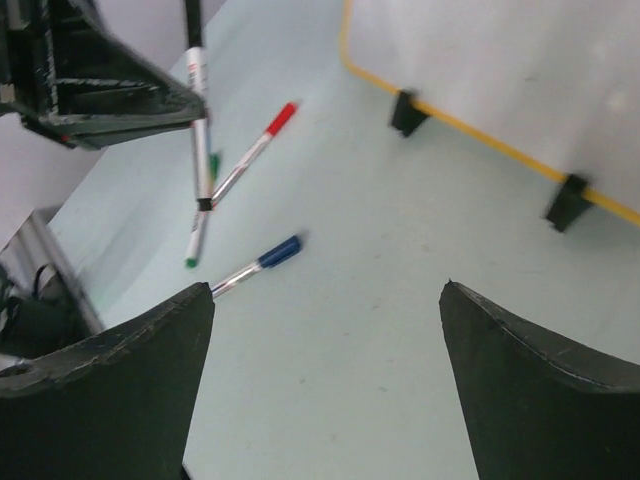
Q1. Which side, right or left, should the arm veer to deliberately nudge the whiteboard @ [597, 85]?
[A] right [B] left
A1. A

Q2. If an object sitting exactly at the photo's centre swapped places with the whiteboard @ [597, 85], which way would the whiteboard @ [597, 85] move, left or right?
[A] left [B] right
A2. A

